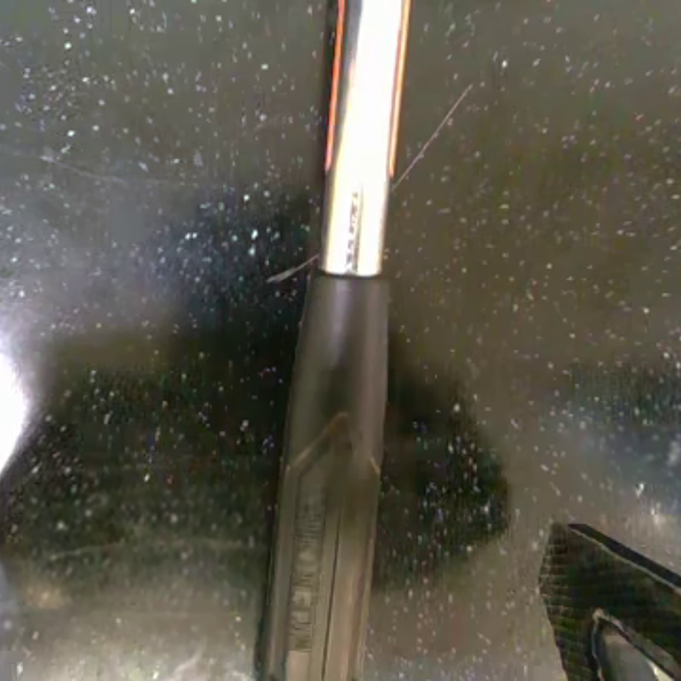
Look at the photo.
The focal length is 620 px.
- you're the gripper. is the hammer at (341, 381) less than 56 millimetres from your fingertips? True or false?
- true
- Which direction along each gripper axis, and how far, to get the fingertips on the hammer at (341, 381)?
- right by 12 millimetres, up by 22 millimetres and forward by 13 millimetres
